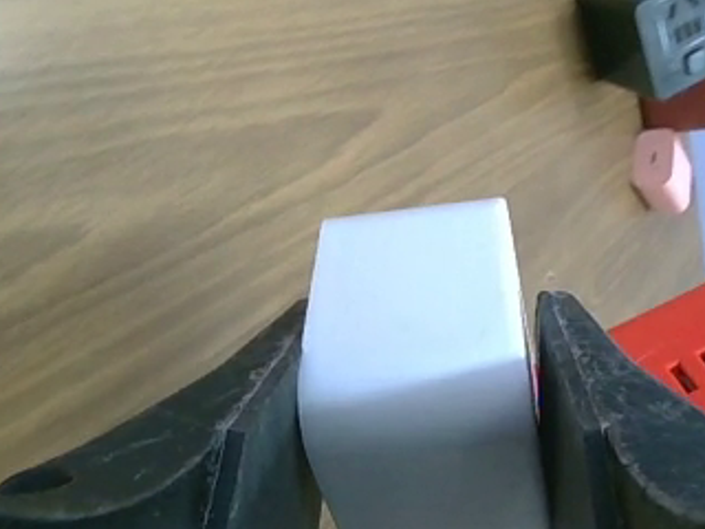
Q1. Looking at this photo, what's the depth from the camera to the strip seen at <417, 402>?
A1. It's 11.3 cm away.

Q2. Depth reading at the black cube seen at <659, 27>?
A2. About 43.2 cm.

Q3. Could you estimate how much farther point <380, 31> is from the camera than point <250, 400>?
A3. Looks like 21.9 cm.

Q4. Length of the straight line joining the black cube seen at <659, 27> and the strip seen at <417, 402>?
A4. They're about 38.1 cm apart.

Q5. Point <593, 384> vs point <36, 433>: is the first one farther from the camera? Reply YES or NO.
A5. NO

